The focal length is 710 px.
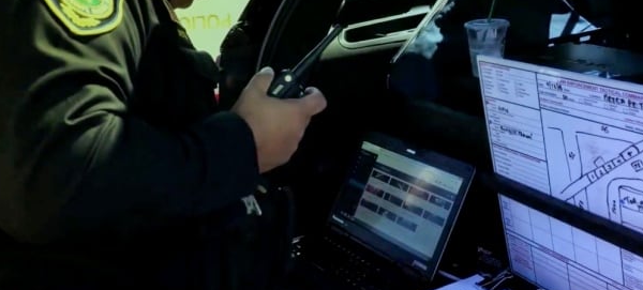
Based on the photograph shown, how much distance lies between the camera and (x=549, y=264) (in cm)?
96

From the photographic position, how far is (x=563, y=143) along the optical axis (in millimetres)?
855

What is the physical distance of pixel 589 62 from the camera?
1283 mm

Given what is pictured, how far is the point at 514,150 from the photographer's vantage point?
0.93 meters

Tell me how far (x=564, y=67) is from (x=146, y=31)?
0.76 meters

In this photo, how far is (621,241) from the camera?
32.0 inches

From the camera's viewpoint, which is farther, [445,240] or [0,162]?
[445,240]

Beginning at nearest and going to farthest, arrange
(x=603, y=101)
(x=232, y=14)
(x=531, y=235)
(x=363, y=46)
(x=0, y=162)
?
1. (x=0, y=162)
2. (x=603, y=101)
3. (x=531, y=235)
4. (x=363, y=46)
5. (x=232, y=14)

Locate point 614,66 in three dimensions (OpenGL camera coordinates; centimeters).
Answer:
(51, 14, -125)

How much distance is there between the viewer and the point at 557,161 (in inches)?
34.3

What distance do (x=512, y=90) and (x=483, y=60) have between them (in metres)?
0.06

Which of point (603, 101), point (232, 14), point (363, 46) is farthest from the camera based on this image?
point (232, 14)

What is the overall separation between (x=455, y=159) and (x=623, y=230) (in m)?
0.31

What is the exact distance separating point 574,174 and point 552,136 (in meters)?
0.05

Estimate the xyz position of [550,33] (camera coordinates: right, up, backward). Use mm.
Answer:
(495, 242, -1554)

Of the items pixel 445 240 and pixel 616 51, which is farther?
pixel 616 51

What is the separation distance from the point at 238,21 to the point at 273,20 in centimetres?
11

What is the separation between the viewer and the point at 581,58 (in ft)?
4.32

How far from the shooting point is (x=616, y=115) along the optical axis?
0.77 meters

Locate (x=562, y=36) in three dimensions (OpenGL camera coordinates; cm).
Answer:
(51, 23, -152)

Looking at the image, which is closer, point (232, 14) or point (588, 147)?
point (588, 147)

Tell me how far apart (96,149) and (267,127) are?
0.20 meters

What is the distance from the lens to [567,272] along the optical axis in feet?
3.07
